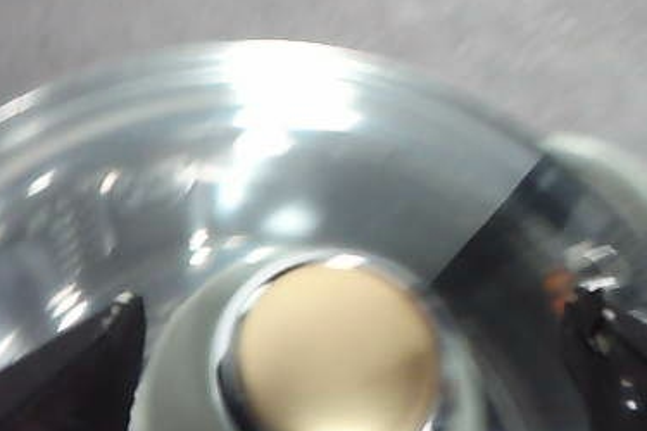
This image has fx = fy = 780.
From the camera's viewpoint, would 'go left of the lid at pixel [138, 193]' be a good hint for finding the knob at pixel [330, 390]? no
Which side edge of the image is the knob at pixel [330, 390] not nearer to than the lid at pixel [138, 193], left or right? left
